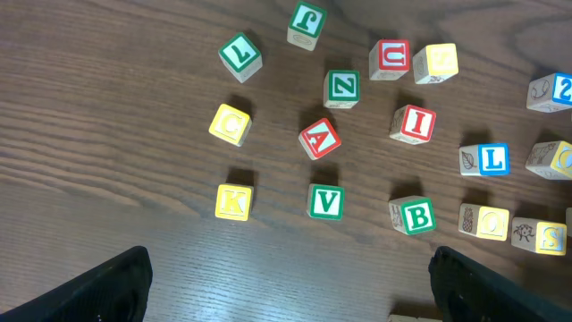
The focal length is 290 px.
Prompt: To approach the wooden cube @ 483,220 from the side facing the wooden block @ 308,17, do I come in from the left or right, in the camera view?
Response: left

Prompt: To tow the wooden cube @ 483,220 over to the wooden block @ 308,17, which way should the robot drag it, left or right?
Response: left

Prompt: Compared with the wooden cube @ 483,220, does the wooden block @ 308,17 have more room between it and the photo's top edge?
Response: no

